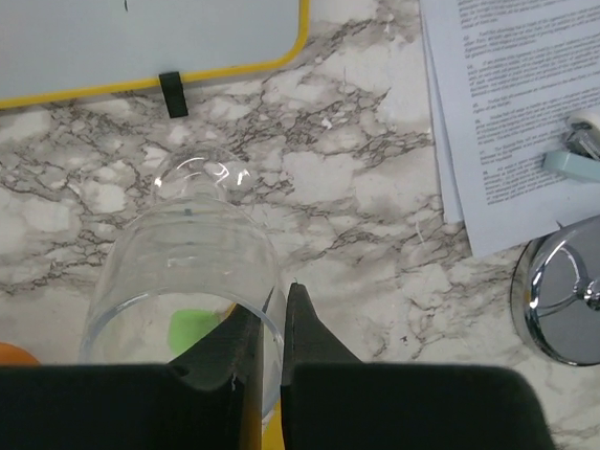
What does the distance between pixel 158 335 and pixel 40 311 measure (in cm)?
20.3

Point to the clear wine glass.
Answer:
(184,268)

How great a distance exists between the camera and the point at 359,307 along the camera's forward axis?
13.56 inches

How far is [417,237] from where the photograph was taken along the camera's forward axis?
346 millimetres

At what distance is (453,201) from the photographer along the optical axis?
0.346 metres

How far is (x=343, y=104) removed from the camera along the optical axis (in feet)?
1.056

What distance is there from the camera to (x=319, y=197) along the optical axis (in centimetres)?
32.8

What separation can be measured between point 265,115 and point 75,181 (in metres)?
0.146

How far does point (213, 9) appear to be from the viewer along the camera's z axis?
0.786 ft

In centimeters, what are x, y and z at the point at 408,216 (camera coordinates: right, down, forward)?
(9.1, -0.7, 34.2)

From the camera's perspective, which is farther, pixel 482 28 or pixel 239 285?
pixel 482 28

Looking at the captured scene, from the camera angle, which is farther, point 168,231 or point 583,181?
point 583,181

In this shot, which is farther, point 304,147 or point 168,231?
point 304,147

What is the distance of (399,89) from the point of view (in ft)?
1.077

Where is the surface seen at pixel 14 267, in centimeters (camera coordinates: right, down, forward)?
(-20.8, 3.1, 29.3)

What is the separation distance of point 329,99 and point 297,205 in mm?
85

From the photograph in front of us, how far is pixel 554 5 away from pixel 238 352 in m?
0.398

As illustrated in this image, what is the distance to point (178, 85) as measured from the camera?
0.876ft
